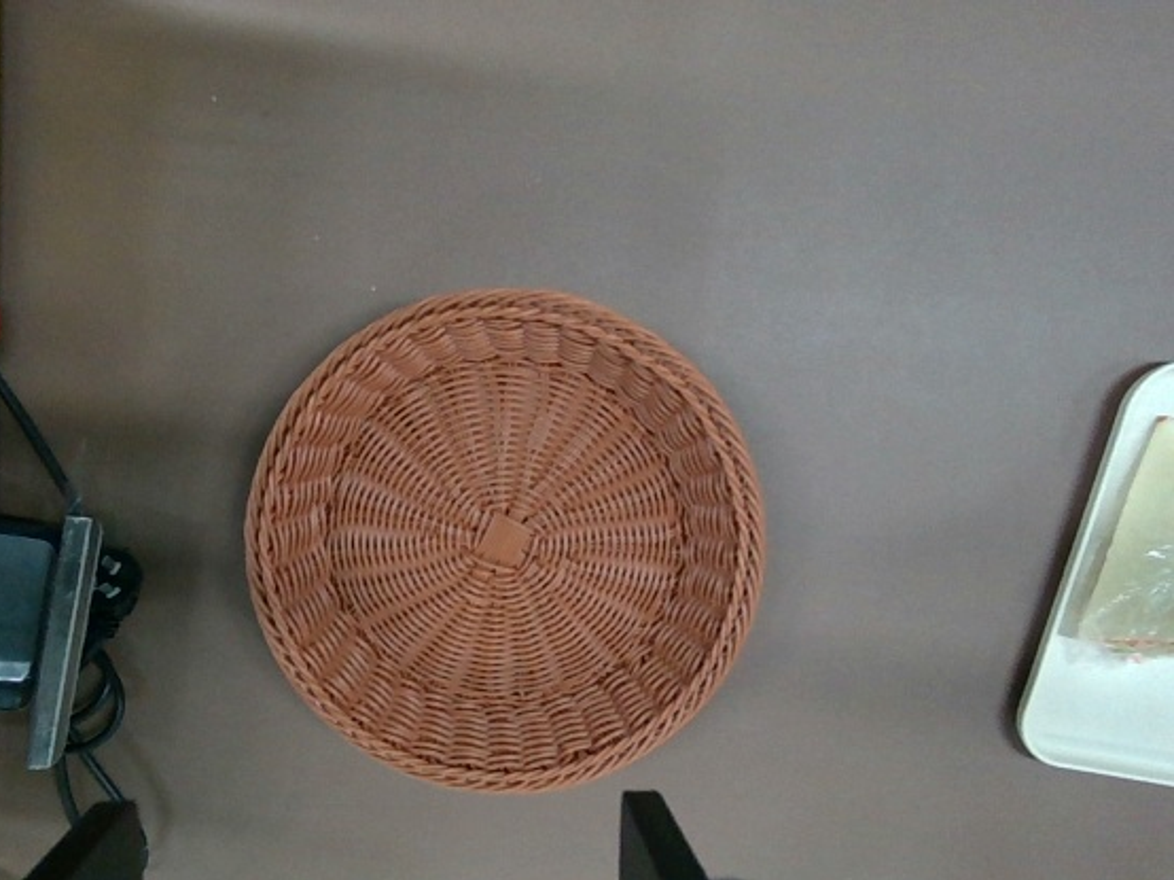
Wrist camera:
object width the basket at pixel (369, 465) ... 29.3 cm
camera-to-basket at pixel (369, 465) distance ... 50.0 cm
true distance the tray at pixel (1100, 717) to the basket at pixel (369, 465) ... 50.3 cm
